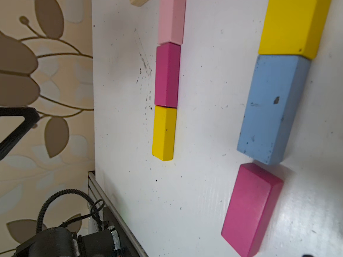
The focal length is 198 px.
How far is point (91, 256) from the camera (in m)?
0.358
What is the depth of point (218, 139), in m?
0.171
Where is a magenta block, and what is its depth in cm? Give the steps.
Pixel: (250, 209)
Edges: (229, 204), (270, 219)
Span in the image = √((270 - 229)² + (219 - 204)²) = 44 px
True span ≈ 3.0 cm
Depth = focal length × true span / span in the image = 198 × 3.0 / 44 = 13.5 cm
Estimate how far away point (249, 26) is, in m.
0.141
